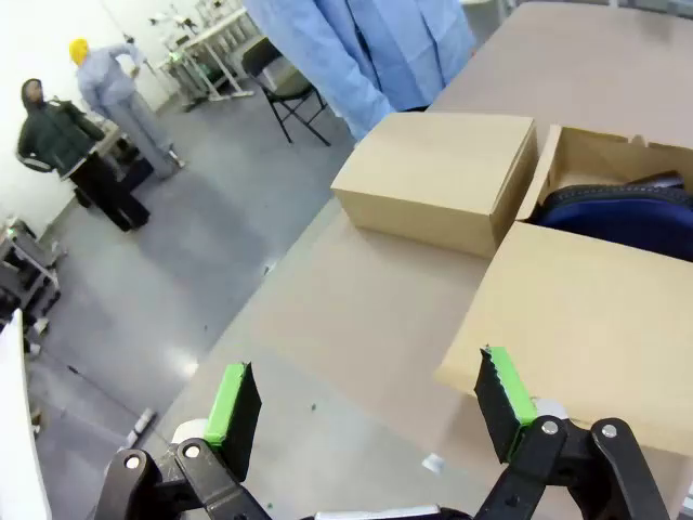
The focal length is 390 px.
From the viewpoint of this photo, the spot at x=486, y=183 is 43 cm away.
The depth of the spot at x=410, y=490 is 36 cm.
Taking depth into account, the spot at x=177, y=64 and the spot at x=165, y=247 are 230 cm apart.
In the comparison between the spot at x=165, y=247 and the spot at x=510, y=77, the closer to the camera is the spot at x=510, y=77.
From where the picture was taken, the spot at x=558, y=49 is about 70 cm away.
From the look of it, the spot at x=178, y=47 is 331 cm from the camera.
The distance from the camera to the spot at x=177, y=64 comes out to 344 cm.
